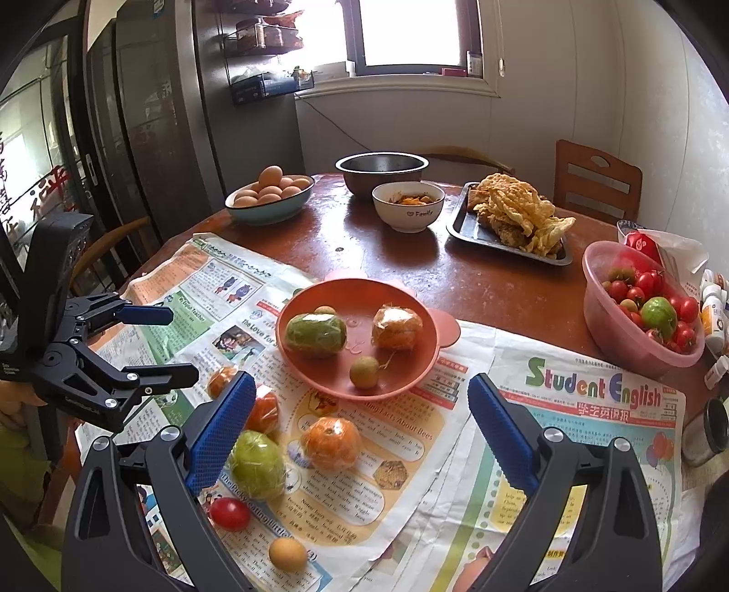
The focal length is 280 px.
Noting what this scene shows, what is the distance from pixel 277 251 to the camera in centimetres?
41.9

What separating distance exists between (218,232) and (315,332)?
0.409m

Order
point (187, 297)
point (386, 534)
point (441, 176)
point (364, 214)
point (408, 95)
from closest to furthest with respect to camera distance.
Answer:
point (386, 534) < point (187, 297) < point (364, 214) < point (408, 95) < point (441, 176)

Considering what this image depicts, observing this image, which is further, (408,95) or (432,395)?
(408,95)

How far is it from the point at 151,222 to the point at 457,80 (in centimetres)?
144.6

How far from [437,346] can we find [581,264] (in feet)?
1.072

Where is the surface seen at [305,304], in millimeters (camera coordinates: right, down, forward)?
(-59, 4, 292)

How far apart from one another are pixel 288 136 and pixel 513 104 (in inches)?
39.07

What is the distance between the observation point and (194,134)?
638 millimetres

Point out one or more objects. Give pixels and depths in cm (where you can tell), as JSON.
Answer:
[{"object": "orange plate", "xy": [301, 364], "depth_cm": 23.4}, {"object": "loose wrapped oranges", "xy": [331, 443], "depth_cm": 16.4}, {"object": "newspaper", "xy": [570, 437]}]

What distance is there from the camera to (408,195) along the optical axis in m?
0.463

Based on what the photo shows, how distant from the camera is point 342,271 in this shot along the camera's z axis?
36.2 centimetres

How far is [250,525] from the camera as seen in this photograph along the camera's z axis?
0.144 metres

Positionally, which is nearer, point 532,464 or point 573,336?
point 532,464

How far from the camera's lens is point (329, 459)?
16.0cm

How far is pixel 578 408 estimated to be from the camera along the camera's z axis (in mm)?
184

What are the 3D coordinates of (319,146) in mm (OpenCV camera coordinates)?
(-198, -738, 1184)

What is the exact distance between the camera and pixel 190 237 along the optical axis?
49.8 cm
